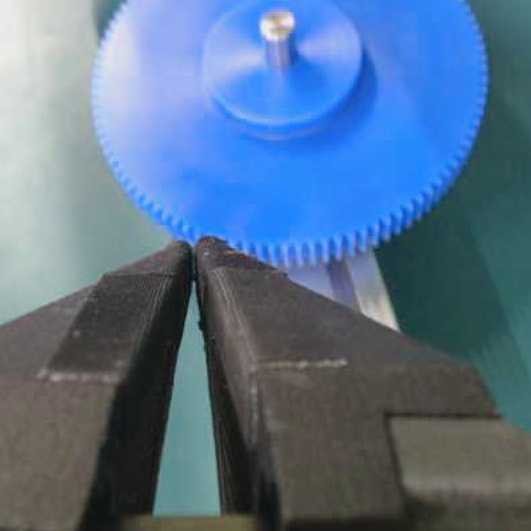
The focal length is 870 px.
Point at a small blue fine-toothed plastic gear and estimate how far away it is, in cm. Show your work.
Location: (291, 79)
Edge pixels: (104, 37), (475, 137)
Apparent size = sqrt((475 - 104)^2 + (137 - 37)^2) = 384 px
True size: about 14.7 cm
Depth = focal length * true size / apparent size = 870 * 14.7 / 384 = 33.3 cm
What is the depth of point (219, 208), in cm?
31.1
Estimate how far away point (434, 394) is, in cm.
8.0
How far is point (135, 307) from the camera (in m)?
0.11
